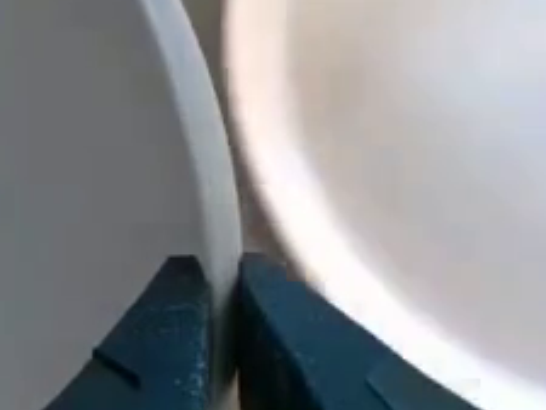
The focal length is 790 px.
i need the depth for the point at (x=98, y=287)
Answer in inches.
about 5.2 inches
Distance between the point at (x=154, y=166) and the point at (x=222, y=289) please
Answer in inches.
about 1.3 inches
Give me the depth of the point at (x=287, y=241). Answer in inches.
about 6.6 inches
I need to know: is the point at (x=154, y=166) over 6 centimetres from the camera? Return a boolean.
true
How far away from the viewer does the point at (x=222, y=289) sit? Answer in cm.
about 9.7 centimetres
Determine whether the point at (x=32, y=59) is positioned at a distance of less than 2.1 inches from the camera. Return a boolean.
false
